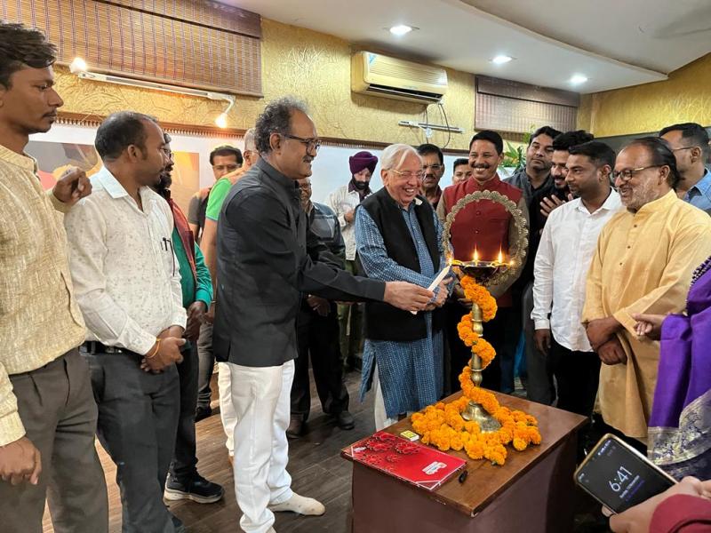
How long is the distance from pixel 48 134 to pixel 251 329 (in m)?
2.26

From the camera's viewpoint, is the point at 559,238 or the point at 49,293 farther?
the point at 559,238

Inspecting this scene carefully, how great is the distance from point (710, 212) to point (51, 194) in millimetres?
2948

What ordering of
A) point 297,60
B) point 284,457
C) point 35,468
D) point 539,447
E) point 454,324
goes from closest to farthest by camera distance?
point 35,468
point 539,447
point 284,457
point 454,324
point 297,60

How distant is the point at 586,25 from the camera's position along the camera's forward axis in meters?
4.64

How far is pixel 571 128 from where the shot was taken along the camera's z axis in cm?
718

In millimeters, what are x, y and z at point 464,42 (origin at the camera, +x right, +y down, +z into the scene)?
(1047, -2158, 4688)

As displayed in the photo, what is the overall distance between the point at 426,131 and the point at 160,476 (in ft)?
15.1

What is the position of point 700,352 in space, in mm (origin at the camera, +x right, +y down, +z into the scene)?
(1008, 250, 1423)

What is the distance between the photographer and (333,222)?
3.07 meters

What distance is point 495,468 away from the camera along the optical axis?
1.44 metres

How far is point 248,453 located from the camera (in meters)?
1.79

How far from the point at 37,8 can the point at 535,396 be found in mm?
3740

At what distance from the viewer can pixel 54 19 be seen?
9.77ft

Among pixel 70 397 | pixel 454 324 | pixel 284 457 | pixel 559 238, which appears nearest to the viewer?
pixel 70 397

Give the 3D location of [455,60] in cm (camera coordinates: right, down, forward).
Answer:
(109, -224, 532)

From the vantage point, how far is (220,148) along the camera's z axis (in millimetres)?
3393

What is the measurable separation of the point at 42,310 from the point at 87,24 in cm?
268

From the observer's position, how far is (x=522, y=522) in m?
1.53

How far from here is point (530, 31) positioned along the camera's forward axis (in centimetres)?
454

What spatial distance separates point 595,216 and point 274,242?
5.23ft

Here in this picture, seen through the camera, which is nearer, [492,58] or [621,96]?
[492,58]
